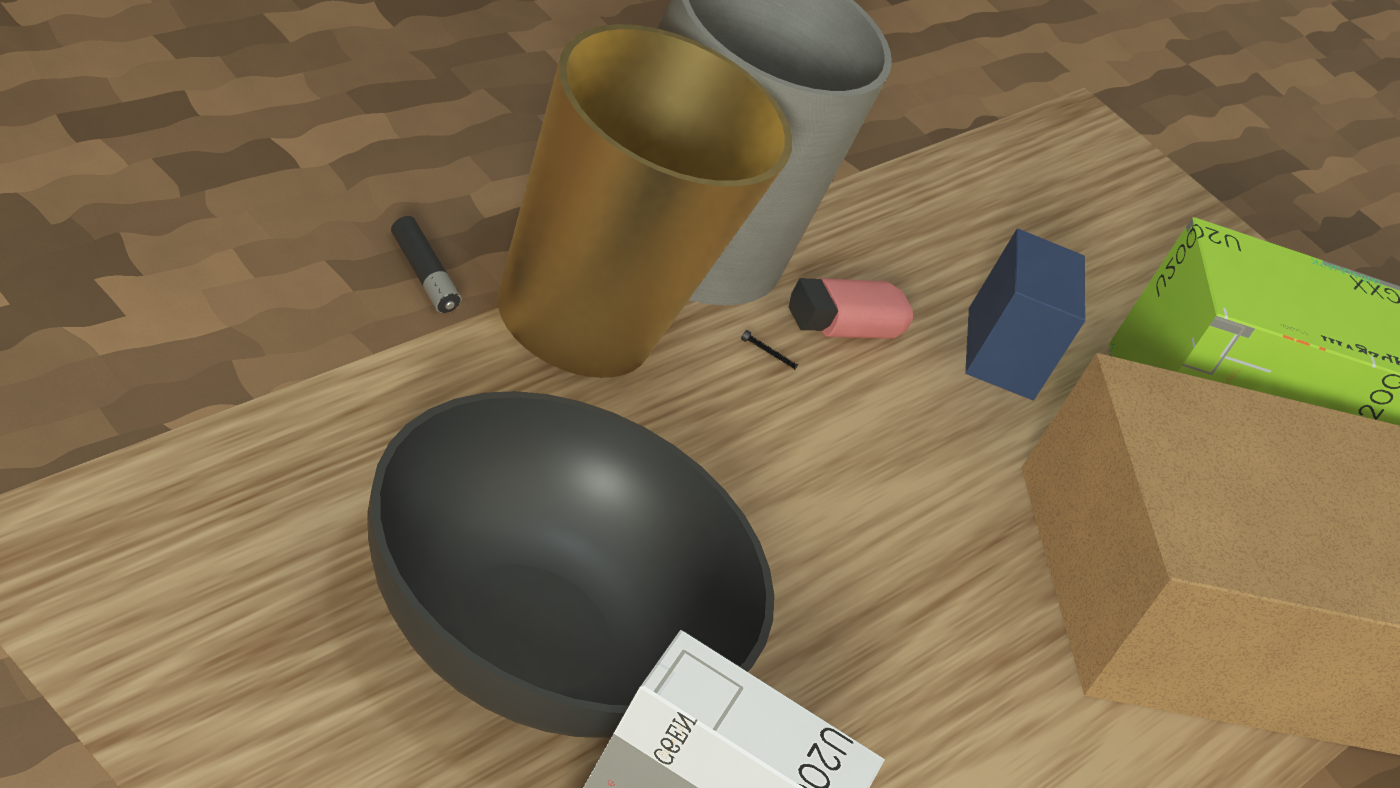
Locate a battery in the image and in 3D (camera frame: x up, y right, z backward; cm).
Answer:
(426, 264), at (4.9, -10.4, -93.9)

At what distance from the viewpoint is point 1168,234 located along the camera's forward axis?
3.878 feet

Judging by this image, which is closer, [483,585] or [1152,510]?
[483,585]

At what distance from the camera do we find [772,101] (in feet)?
3.03

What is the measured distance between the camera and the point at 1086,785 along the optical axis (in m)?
0.88

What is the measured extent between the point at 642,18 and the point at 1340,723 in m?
0.45

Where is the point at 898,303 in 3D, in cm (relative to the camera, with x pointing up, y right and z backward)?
(3.7, 8.2, -102.5)

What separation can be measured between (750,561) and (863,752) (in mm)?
128

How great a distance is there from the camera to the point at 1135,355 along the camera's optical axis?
1062mm

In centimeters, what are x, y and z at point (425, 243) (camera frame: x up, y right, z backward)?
(5.7, -10.5, -94.6)

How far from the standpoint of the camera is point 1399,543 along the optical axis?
37.28 inches

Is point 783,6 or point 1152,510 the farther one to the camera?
point 783,6

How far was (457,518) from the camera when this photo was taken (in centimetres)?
84.5

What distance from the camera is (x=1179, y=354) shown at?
1.02 m

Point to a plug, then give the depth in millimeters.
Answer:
[850,308], 1010 millimeters

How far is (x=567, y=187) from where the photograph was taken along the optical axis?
0.89 meters

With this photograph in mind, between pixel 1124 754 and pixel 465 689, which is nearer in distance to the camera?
pixel 465 689

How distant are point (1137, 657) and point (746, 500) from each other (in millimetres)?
155

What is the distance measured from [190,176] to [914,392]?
0.990ft
